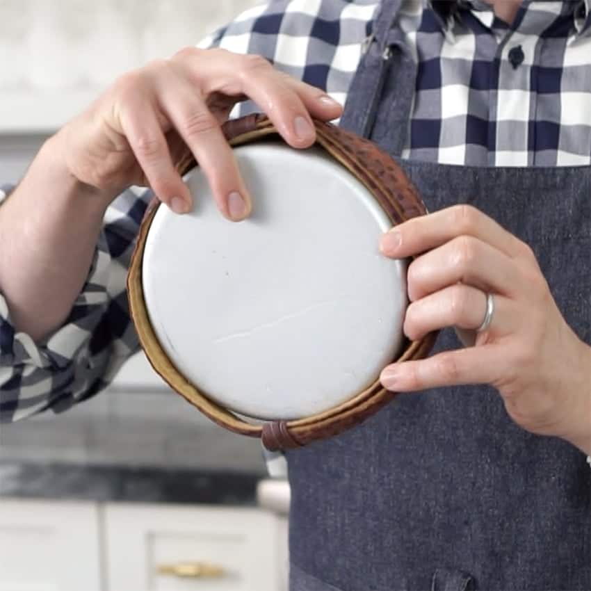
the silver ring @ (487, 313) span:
21 millimetres
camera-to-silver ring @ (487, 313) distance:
766 millimetres
